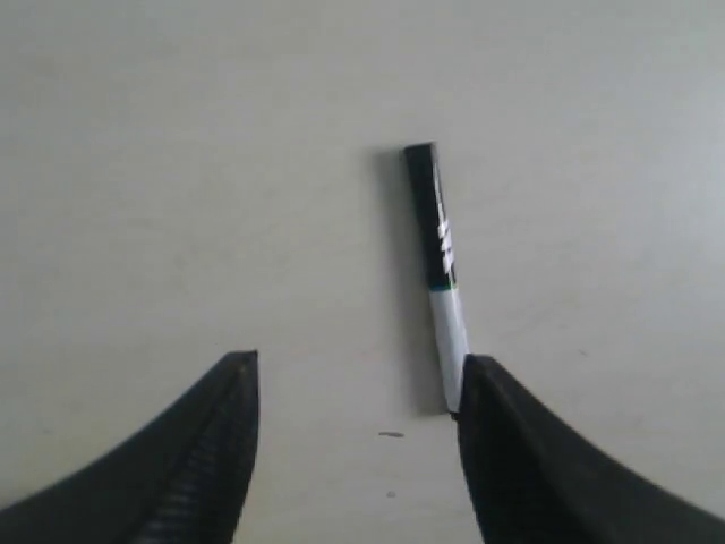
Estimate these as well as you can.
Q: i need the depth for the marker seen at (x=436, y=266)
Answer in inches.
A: around 11.0 in
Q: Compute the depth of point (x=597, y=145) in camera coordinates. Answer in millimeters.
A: around 305 mm
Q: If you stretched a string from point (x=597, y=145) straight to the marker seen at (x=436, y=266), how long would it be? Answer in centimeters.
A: around 11.4 cm
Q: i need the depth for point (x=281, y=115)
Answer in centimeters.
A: around 27.7 cm
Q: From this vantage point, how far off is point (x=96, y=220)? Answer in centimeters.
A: around 26.3 cm
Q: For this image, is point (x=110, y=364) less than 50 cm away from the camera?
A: yep
